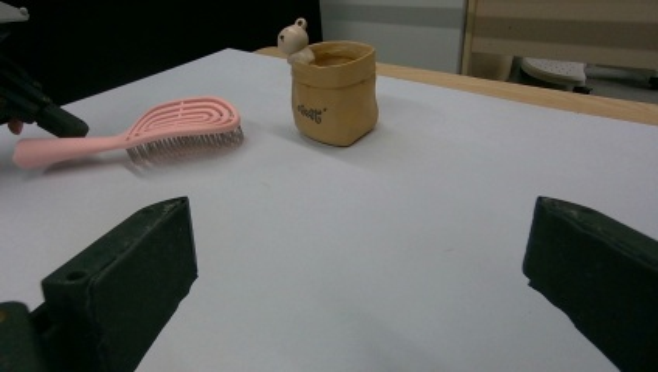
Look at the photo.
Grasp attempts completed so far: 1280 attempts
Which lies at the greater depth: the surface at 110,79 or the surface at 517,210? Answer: the surface at 110,79
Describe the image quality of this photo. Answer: The photo is somewhat soft and grainy, but the main objects are still recognisable.
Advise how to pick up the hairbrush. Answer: Grip it by the handle.
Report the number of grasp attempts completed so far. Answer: 1280 attempts
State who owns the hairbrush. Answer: Can't tell from the photo.
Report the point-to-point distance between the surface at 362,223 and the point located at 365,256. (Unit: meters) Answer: 0.029 metres
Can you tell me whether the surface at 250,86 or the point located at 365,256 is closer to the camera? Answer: the point located at 365,256
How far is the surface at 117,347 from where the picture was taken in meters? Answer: 0.062 metres
